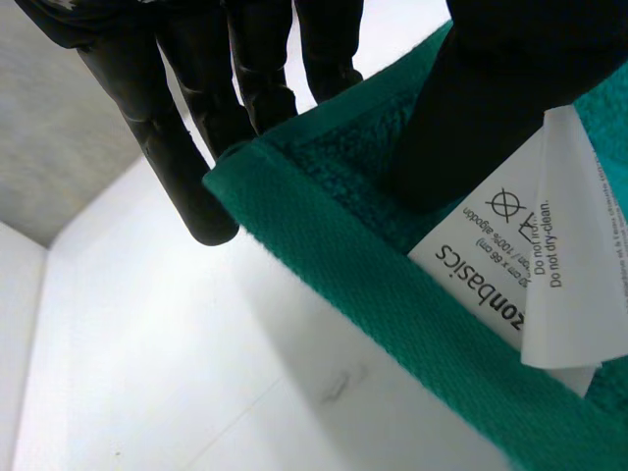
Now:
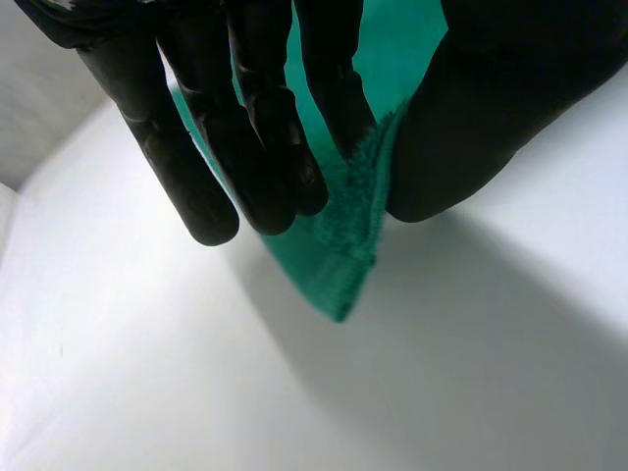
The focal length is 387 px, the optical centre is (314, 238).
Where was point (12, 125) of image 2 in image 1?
[45, 184]
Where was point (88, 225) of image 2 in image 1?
[129, 296]
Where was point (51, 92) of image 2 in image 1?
[83, 153]
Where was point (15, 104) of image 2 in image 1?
[49, 165]
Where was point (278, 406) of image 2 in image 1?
out of view
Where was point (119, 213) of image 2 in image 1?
[162, 287]
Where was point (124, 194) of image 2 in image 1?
[165, 266]
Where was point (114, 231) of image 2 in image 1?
[159, 307]
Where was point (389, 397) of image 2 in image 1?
out of view
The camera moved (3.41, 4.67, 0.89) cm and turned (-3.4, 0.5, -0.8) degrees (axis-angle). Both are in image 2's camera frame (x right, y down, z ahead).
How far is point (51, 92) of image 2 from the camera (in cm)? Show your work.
In image 1: (83, 153)
Lens distortion: small
Without the rotation = (83, 153) rotated by (3.4, -0.5, 0.8) degrees = (76, 125)
Shift in y = 125 - 92 = 33 px
Pixels from centre = 125 - 238 = -113 px
Depth = (focal length · move down - pixels from centre · move ahead) / shift = (387 · 4.67 - (-113) · 0.89) / 33 = (1807.29 - (-100.57)) / 33 = 1907.86 / 33 = 57.8 cm
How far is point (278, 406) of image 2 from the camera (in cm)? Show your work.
In image 1: out of view, so can't triangulate
Estimated depth ≈ 16.8 cm
